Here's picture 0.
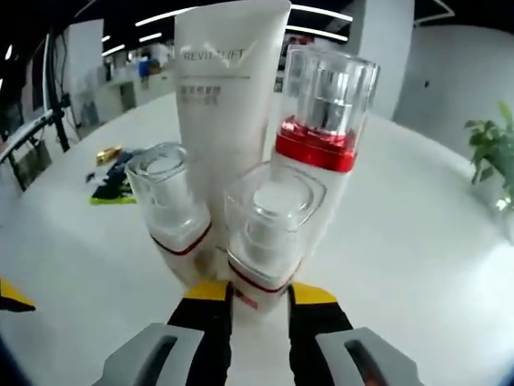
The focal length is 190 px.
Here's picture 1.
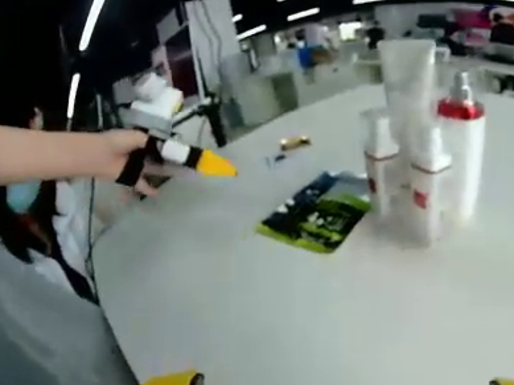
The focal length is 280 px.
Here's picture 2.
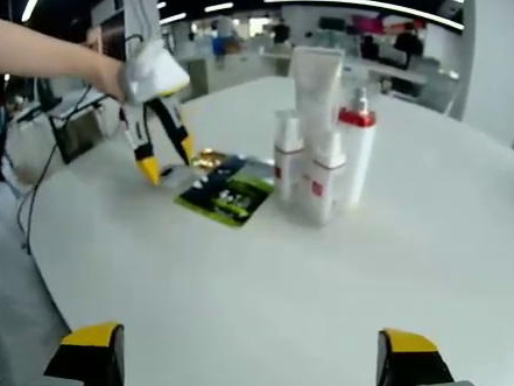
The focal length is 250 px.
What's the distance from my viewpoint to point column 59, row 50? 9in
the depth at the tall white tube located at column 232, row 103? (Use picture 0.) 3in
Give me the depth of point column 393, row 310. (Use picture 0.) 5in
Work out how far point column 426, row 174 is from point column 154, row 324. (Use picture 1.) 12in
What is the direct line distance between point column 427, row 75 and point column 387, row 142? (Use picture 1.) 3in
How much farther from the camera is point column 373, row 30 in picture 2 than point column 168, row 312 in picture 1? 107in
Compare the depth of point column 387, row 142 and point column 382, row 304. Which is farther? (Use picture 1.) point column 387, row 142
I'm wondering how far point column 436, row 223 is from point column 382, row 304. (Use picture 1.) 4in
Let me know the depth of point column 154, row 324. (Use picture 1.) 10in
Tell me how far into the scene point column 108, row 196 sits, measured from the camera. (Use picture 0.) 9in
